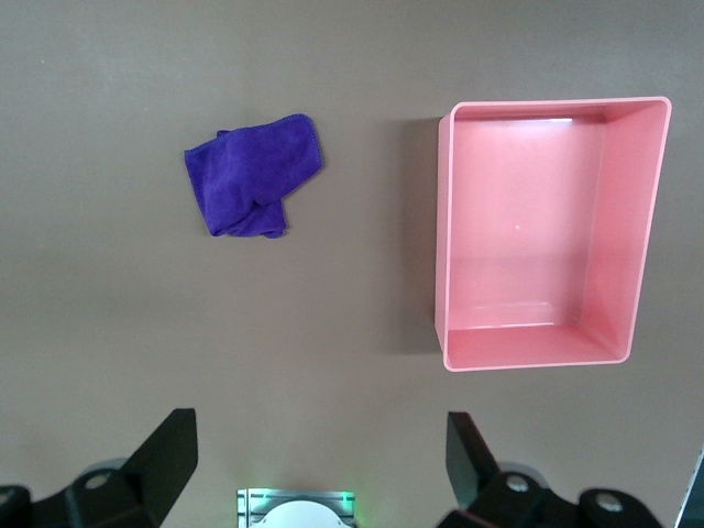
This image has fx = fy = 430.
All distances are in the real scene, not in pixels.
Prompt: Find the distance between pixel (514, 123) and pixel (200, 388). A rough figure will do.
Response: 58 centimeters

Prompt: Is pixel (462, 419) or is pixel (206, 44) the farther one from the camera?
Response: pixel (206, 44)

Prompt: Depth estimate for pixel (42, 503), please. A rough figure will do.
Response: 10 centimeters

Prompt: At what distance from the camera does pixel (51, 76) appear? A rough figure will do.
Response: 52 centimeters

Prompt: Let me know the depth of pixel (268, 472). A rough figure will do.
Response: 69 centimeters

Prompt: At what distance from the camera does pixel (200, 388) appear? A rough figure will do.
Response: 64 centimeters

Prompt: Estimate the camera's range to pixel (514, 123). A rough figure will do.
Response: 55 centimeters

